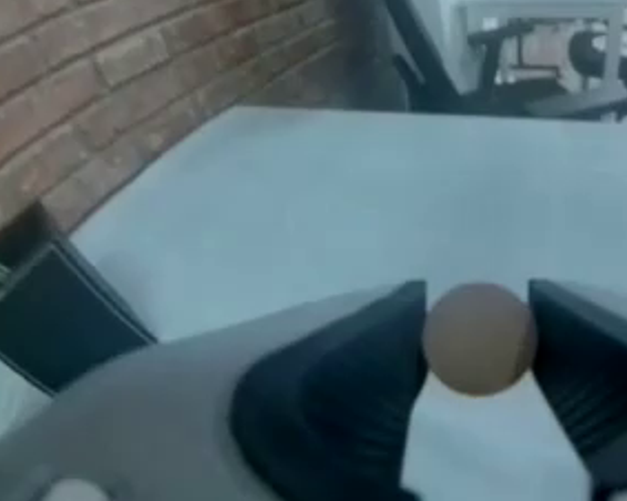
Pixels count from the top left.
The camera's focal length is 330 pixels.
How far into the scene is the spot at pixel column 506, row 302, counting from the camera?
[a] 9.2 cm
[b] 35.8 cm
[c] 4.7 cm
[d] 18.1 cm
[a] 9.2 cm
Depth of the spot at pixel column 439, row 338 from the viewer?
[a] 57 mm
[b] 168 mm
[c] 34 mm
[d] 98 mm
[d] 98 mm
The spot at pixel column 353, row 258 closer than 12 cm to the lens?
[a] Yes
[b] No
[b] No
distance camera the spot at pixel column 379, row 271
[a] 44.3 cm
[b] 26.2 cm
[b] 26.2 cm
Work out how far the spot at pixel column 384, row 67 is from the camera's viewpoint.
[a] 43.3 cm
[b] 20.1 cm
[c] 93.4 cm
[c] 93.4 cm
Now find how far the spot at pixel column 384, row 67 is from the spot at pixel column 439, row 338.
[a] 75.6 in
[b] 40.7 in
[b] 40.7 in
